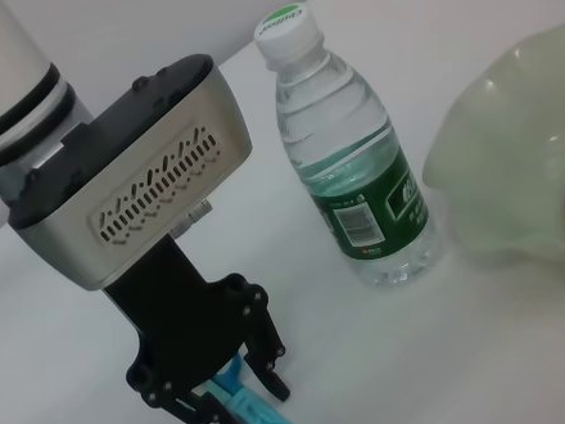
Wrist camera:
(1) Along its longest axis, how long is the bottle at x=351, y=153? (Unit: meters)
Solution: It's 0.178 meters long.
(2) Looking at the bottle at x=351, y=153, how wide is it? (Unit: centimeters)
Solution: Around 5.9 centimeters, I'd say.
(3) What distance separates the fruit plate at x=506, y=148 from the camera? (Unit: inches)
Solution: It's roughly 19.0 inches from the lens.
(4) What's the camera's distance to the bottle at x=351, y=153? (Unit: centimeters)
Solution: Estimated at 42.5 centimeters.
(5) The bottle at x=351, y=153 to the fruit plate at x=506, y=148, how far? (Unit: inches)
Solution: Around 4.7 inches, point to point.
